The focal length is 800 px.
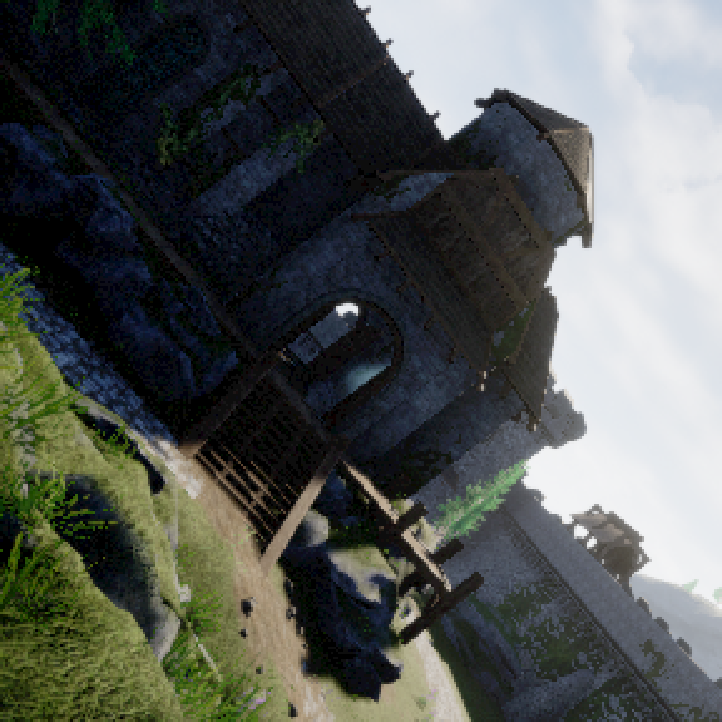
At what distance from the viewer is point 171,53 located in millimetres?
26800

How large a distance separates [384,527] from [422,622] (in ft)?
10.7

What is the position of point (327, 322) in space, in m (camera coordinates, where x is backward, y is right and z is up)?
(-63.54, -2.04, 2.59)

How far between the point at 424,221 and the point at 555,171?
6.27 m

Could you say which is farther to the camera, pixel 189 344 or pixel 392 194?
pixel 392 194

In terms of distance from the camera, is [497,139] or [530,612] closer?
[497,139]

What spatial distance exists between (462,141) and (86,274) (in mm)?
14760

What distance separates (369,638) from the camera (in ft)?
72.1

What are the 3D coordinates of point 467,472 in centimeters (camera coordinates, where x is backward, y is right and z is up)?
(-6308, 875, -904)

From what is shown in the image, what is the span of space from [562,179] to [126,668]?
25.6 m

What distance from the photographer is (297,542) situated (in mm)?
20238

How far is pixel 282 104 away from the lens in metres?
26.9

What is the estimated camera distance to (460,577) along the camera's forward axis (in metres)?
63.8

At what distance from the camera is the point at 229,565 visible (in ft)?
55.5

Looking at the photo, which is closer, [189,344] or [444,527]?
[189,344]

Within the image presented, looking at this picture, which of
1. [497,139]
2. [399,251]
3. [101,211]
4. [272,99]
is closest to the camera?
[101,211]

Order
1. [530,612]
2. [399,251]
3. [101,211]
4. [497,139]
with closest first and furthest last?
[101,211]
[399,251]
[497,139]
[530,612]

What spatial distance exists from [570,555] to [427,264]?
36695 millimetres

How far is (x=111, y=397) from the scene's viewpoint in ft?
56.2

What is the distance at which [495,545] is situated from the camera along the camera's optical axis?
2538 inches

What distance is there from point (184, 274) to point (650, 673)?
1278 inches

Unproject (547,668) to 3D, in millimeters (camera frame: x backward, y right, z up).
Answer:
(-46556, 11601, -19091)

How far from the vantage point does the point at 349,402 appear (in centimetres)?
2591
